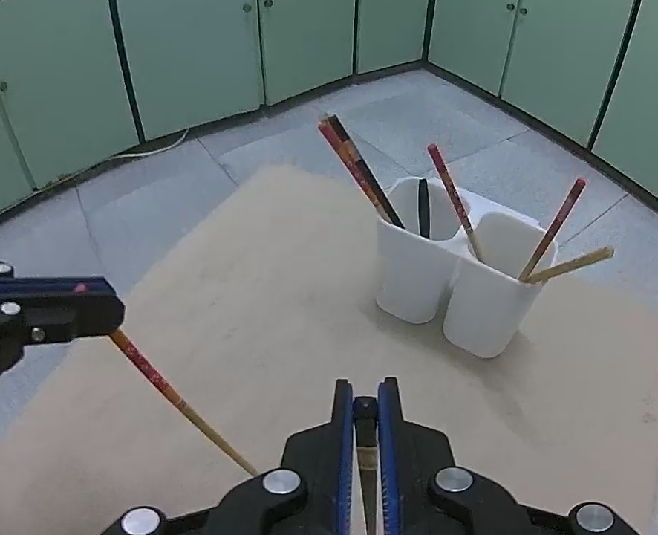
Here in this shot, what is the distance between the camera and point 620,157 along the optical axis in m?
1.417

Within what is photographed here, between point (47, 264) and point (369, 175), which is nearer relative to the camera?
point (369, 175)

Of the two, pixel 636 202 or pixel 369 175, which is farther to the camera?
pixel 636 202

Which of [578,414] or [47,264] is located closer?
[578,414]

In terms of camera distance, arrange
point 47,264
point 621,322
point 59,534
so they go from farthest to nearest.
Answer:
point 47,264, point 621,322, point 59,534

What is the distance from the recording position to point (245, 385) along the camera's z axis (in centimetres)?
40.2

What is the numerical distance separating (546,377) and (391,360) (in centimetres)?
15.5

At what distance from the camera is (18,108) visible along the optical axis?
3.775ft

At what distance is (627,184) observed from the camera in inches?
56.75

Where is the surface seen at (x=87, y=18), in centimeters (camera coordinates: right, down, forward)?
(-76.5, -76.6, 111.9)

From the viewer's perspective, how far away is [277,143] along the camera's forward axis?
1.608m

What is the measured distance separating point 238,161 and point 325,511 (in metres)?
1.552

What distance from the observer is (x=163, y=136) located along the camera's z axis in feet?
5.170

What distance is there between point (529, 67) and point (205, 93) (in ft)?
4.147

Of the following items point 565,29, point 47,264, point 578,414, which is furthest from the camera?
point 565,29

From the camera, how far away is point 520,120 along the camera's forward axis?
1775 mm

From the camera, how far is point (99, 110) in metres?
1.351

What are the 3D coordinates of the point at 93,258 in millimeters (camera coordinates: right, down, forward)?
(-700, -30, 1225)

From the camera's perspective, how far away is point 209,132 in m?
1.677

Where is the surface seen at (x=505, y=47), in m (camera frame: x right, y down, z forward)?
(0.716, -0.920, 1.638)

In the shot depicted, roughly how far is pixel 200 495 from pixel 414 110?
175.3 cm

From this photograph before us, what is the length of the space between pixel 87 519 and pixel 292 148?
142.7 cm

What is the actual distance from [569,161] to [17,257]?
6.616ft
